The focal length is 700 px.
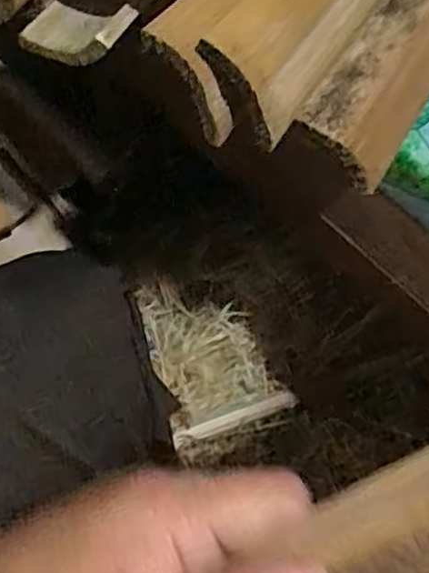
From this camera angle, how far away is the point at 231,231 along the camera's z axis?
0.742 meters

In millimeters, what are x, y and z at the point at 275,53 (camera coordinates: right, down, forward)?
(29, -109, 317)

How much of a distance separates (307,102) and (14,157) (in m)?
0.348

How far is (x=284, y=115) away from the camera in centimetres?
33.5

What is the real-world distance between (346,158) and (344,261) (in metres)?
0.400

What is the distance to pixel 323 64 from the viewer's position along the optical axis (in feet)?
1.157

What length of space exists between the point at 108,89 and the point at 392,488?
51.1cm

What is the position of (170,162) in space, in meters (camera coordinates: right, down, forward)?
(-0.044, -0.126, 0.693)

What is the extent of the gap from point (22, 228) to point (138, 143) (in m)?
0.143

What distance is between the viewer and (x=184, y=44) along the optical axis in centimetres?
30.3

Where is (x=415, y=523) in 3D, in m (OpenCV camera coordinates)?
(0.052, 0.060, 0.203)

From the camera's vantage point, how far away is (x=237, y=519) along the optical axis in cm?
21.9

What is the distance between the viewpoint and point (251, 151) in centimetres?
69.2

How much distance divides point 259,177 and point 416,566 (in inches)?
21.31

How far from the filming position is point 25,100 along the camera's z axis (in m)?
0.637

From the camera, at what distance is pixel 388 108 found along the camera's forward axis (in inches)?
14.53

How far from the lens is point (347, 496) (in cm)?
21.4
